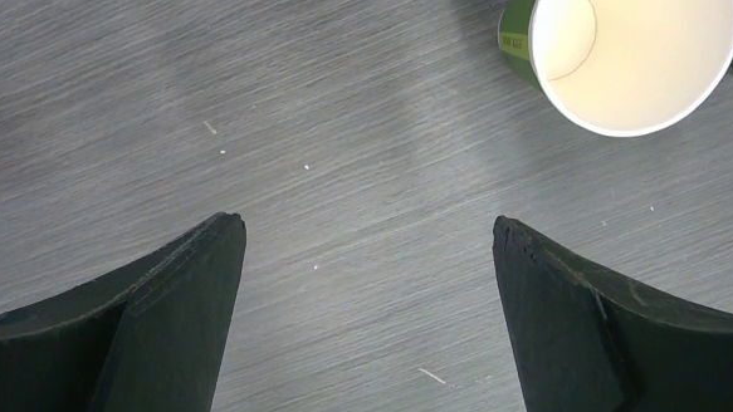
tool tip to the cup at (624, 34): 211 millimeters
